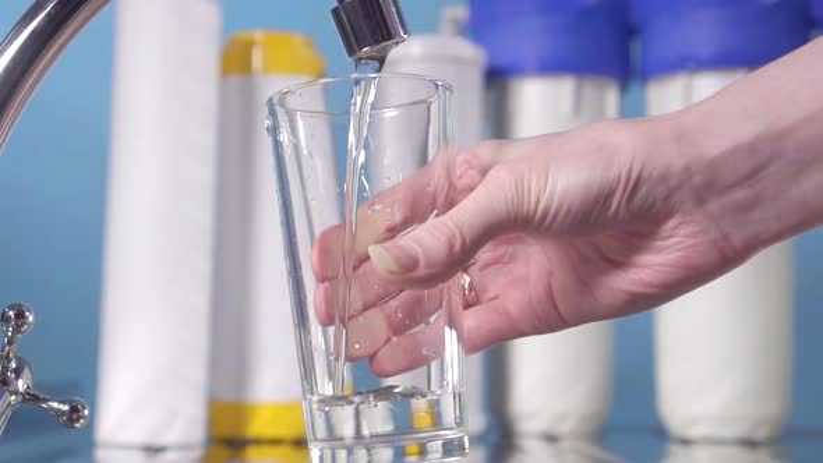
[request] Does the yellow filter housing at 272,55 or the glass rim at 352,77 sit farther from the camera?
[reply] The yellow filter housing
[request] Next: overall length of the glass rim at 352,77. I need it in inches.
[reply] 2.9 in
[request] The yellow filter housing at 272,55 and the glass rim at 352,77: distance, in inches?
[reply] 18.8 in
